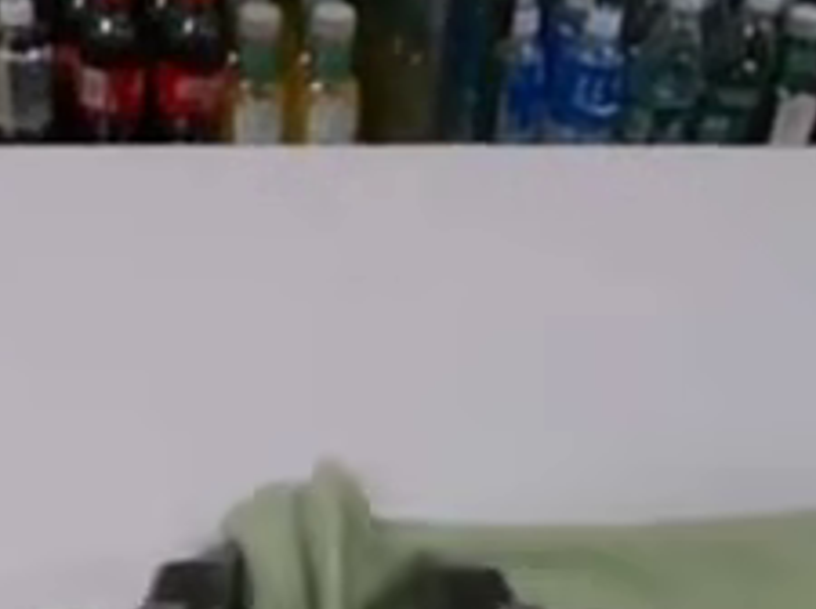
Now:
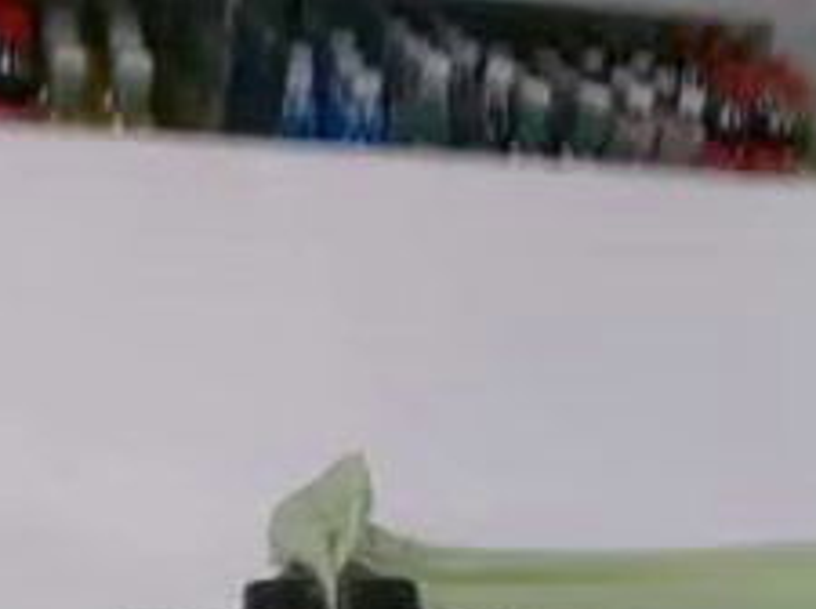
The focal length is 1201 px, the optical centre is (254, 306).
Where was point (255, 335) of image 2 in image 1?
[583, 500]
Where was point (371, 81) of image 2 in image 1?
[608, 19]
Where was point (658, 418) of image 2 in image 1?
out of view
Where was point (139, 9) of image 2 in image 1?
out of view
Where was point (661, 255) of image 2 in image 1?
out of view
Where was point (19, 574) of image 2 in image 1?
out of view
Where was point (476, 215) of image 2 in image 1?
out of view
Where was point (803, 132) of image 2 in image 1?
out of view
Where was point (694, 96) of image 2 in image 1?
out of view
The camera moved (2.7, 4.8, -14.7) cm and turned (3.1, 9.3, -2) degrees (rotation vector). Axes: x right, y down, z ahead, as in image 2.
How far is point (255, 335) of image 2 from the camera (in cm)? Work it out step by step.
Match in image 1: (583, 500)
Lens distortion: small
Corrected for the turn = (583, 500) rotated by (-3.1, -9.3, 2) degrees = (375, 568)
Parallax in y = 568 - 335 = 233 px
Pixels from centre = 568 - 306 = 262 px
Depth = (focal length * move down - pixels from centre * move ahead) / parallax = (1201 * 4.8 - 262 * (-14.7)) / 233 = (5764.8 - (-3851.4)) / 233 = 9616.2 / 233 = 41.3 cm
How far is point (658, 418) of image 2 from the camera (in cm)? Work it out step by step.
Match in image 1: out of view, so can't triangulate
Depth ≈ 41.6 cm
